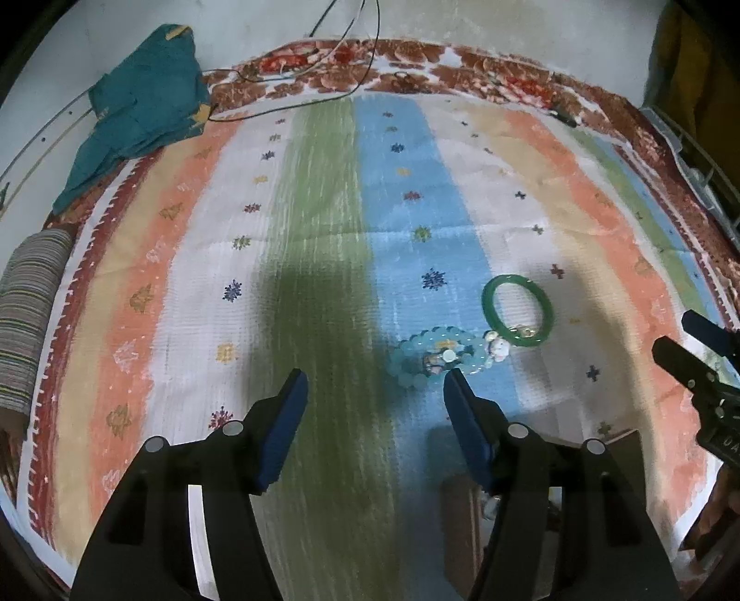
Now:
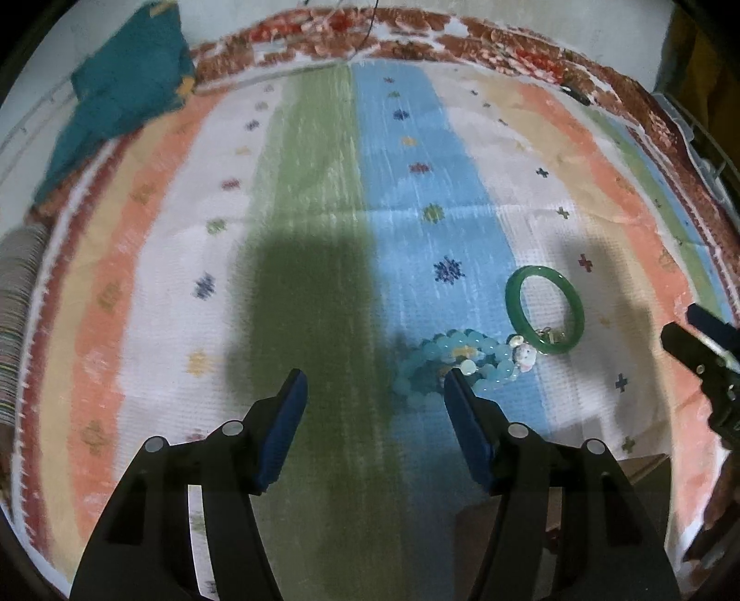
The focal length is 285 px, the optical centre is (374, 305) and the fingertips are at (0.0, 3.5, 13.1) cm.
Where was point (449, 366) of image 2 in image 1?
[434, 355]
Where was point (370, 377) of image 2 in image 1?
[368, 362]
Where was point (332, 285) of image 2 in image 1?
[338, 292]
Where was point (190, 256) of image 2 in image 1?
[218, 266]
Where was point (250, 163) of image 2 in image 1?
[267, 190]
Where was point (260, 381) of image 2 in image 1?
[279, 363]
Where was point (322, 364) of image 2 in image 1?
[329, 352]
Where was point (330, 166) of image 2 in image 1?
[336, 194]
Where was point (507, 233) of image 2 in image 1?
[484, 248]
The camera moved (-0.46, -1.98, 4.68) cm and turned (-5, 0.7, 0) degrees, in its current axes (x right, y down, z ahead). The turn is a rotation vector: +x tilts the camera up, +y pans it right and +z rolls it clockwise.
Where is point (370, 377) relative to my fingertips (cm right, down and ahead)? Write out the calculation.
Match in image 1: (368, 362)
Lens distortion: small
Without the rotation = (368, 362) rotated by (5, -0.7, 0) degrees = (365, 337)
Parallax in y = 337 − 377 = -40 px
Pixels from centre = 337 − 305 = 32 px
Depth = (focal length × move down − pixels from centre × move ahead) / parallax = (285 × (-1.98) − 32 × 4.68) / (-40) = (-564.3 − 149.76) / (-40) = -714.06 / (-40) = 17.9 cm
Right of the camera = (x − centre x) × depth / focal length = (370 − 374) × 17.9 / 285 = -0.3 cm
Down from the camera = (y − centre y) × depth / focal length = (377 − 305) × 17.9 / 285 = 4.5 cm
Offset = (right, down, depth) − fingertips = (-0.3, 4.5, 17.9) − (0.0, 3.5, 13.1) = (-0.3, 1.0, 4.8) cm
Would the fingertips close on that exact spot? no
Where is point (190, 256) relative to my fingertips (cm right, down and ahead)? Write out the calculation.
Match in image 1: (218, 266)
Lens distortion: too large to triangulate
Estimated depth ≈ 20.3 cm
Right of the camera ≈ -15.7 cm
Down from the camera ≈ -4.2 cm
Offset = (right, down, depth) − fingertips = (-15.7, -4.2, 20.3) − (0.0, 3.5, 13.1) = (-15.7, -7.7, 7.2) cm
Would the fingertips close on that exact spot? no
